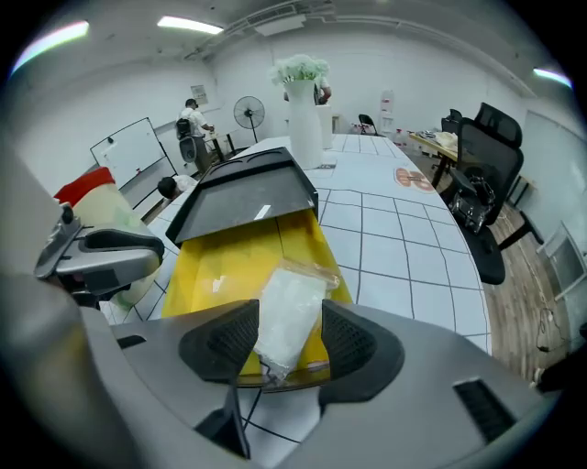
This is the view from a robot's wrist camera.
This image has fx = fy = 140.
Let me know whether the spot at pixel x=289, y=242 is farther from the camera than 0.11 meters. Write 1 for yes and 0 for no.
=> 1
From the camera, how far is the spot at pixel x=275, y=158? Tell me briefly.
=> About 0.275 meters.
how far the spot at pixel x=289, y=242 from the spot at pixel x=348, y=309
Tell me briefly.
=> Approximately 0.139 meters.
